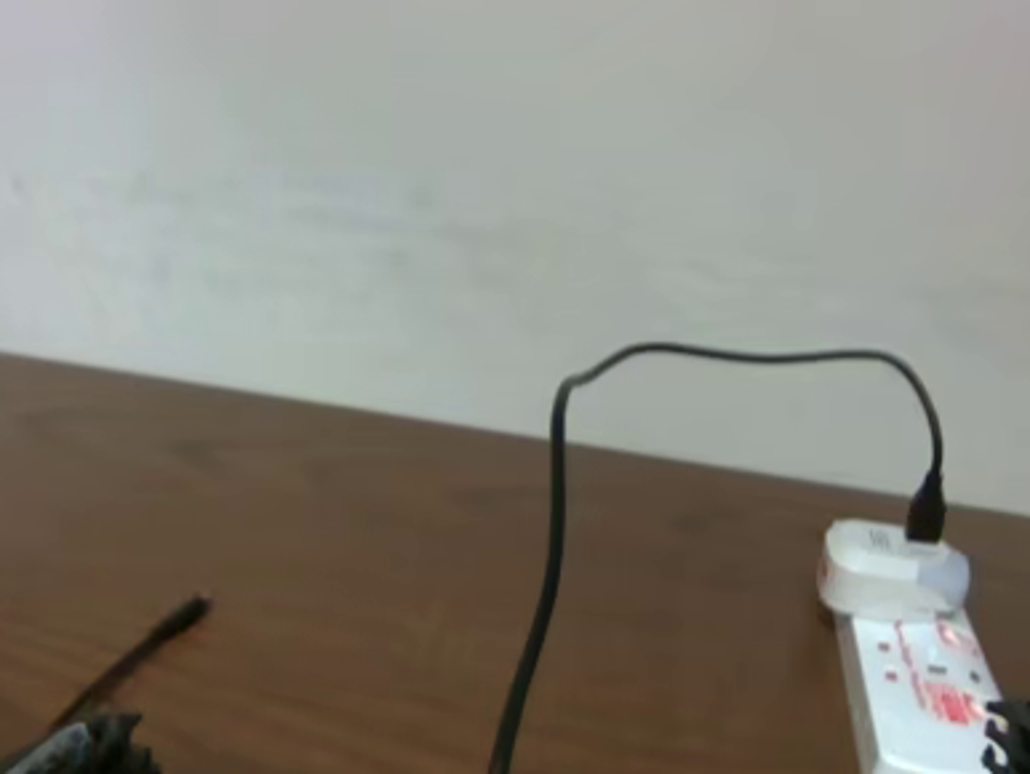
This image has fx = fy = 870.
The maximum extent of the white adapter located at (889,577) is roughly 0.070 m.
